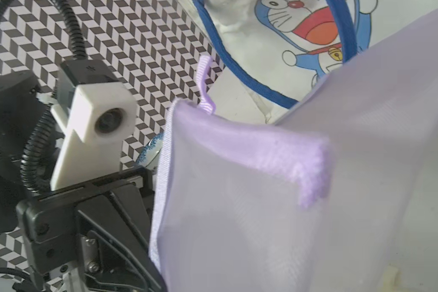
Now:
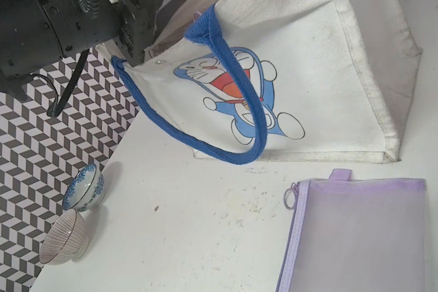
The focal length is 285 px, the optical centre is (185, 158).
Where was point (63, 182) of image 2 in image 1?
[136, 150]
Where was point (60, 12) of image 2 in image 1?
moved
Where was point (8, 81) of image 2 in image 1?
moved
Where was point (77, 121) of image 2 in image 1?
[150, 93]
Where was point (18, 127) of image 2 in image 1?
hidden
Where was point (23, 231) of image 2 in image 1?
hidden
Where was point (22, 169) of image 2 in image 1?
hidden
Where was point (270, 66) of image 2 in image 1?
out of view
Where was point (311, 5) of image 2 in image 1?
out of view
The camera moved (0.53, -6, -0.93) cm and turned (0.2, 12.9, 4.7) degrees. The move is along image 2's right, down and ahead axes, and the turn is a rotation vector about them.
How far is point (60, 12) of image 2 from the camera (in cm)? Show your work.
Same point in image 1: it moved, so can't triangulate
Estimated depth ≈ 22.7 cm
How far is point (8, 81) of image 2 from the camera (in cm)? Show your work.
Same point in image 1: it moved, so can't triangulate
Estimated depth ≈ 23.2 cm
